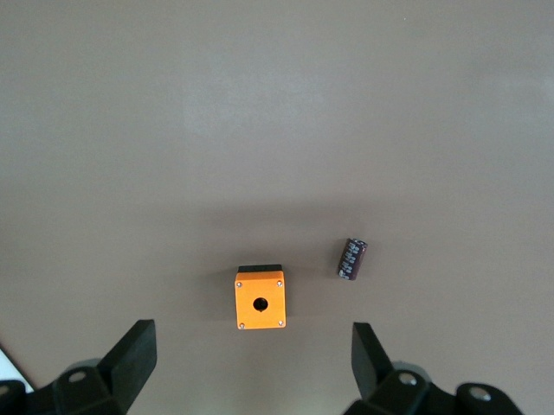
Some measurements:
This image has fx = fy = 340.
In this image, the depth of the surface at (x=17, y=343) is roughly 56 centimeters.
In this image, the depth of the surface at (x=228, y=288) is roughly 55 centimeters.
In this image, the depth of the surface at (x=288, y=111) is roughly 50 centimeters.
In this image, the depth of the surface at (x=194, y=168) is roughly 51 centimeters.
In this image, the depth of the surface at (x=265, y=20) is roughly 48 centimeters.
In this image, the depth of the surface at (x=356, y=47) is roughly 49 centimeters.
